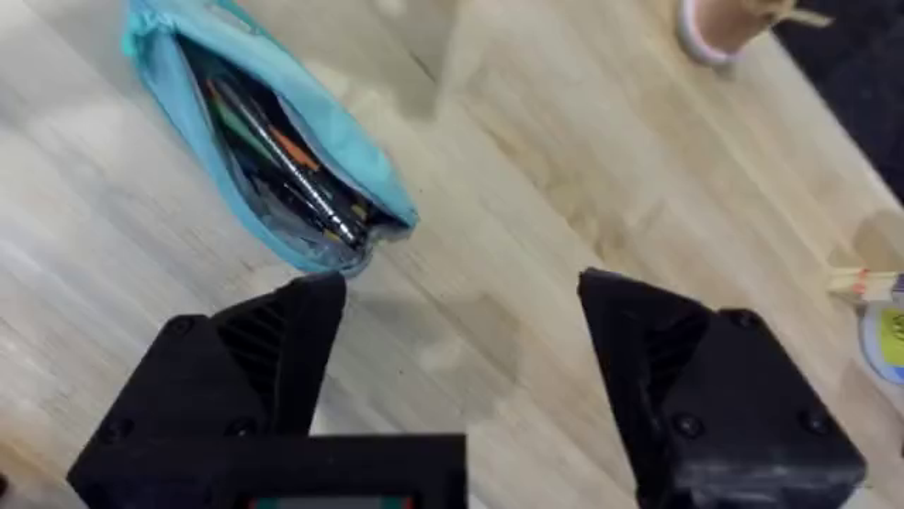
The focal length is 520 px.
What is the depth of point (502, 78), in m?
0.449
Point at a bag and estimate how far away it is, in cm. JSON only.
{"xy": [308, 185], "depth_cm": 35.5}
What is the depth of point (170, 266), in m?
0.369
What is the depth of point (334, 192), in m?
0.366
